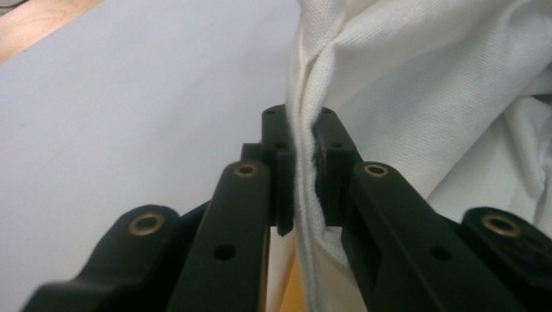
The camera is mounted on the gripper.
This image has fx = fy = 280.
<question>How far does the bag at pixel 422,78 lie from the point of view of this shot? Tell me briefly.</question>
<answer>Maybe 134 millimetres.</answer>
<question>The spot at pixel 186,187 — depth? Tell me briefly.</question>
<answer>Depth: 171 millimetres.</answer>
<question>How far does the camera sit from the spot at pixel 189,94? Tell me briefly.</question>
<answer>Approximately 205 millimetres.</answer>
